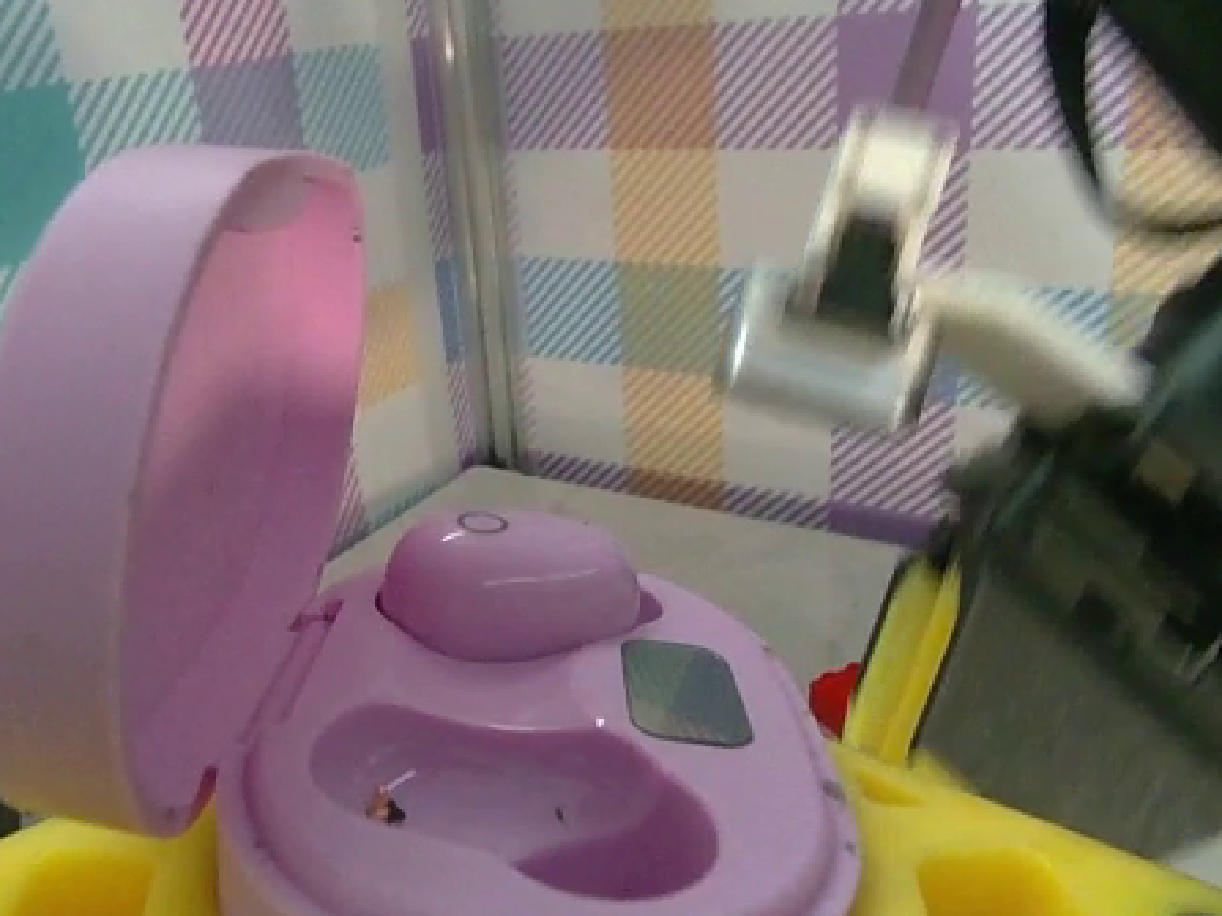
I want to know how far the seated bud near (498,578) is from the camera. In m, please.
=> About 0.083 m.
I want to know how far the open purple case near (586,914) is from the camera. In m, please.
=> About 0.052 m.
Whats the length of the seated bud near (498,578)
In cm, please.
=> I make the seated bud near (498,578) about 2.1 cm.
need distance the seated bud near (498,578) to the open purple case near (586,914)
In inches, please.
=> About 1.3 in.
